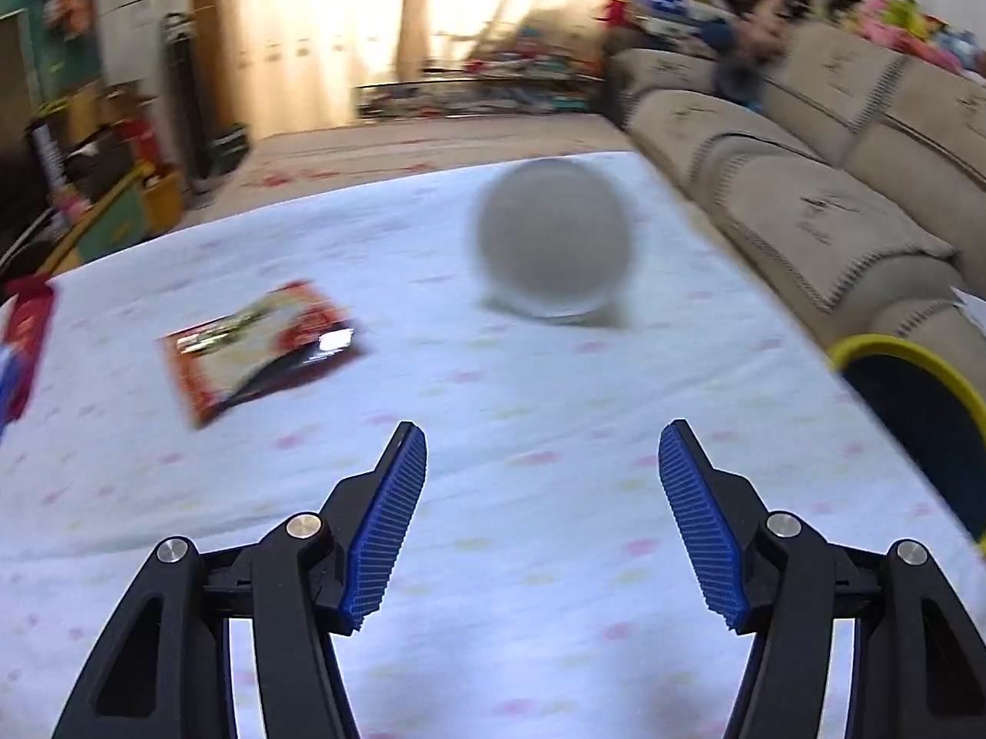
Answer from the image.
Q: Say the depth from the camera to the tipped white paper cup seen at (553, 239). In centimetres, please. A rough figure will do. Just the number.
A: 26
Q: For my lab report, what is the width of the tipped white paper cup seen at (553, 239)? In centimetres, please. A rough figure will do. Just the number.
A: 9
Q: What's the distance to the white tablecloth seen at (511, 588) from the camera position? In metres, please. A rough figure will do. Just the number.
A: 0.16
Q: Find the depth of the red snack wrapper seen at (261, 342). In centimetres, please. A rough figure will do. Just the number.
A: 23
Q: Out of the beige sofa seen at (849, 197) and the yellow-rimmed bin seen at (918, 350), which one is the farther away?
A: beige sofa
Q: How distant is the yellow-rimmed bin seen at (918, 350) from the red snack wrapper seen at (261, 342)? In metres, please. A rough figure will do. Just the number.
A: 0.53
